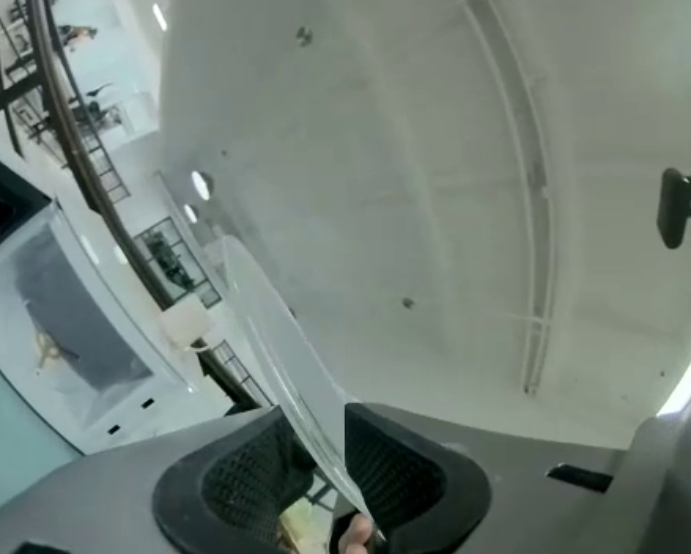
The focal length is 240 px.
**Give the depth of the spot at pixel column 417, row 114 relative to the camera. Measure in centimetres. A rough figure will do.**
213 cm

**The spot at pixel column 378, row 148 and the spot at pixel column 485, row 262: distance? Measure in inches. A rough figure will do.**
70 in

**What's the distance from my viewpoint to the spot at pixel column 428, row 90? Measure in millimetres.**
1912 mm

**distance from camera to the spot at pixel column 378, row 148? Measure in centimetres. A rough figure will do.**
264 cm

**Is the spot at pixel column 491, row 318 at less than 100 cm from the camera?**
No

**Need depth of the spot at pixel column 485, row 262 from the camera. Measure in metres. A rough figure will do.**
2.58 m

